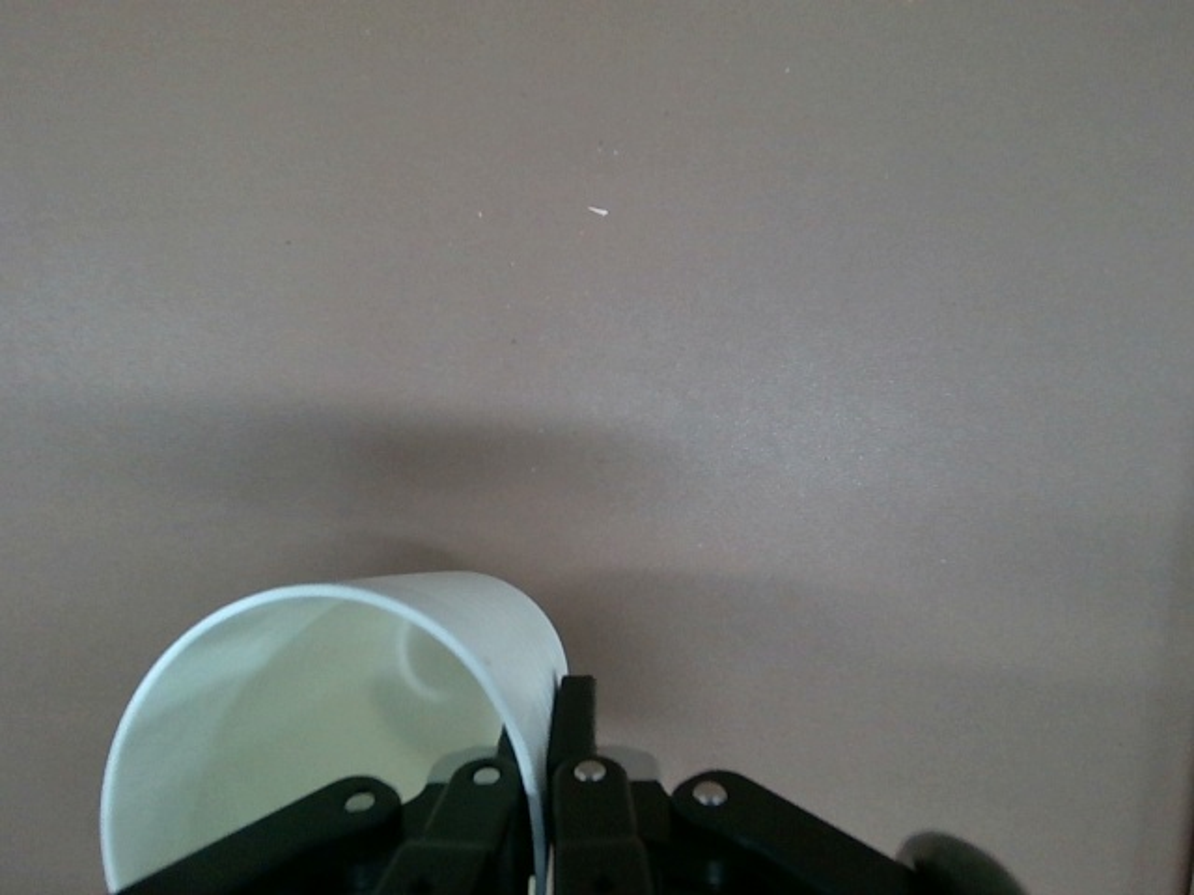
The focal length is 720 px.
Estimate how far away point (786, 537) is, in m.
0.237
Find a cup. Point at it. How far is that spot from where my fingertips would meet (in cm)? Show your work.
Where the fingertips would meet: at (554, 713), depth ≈ 16.4 cm
Cup: at (312, 685), depth ≈ 17.4 cm
Ahead = object depth − fingertip depth = 17.4 − 16.4 = 1.0 cm
Right of the fingertips ≈ -5.9 cm
Down from the fingertips ≈ -0.3 cm
Straight-line distance = √(ahead² + right² + down²) = √(1.0² + (-5.9)² + (-0.3)²) = 6.0 cm
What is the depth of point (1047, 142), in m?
0.236
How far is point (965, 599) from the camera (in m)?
0.237
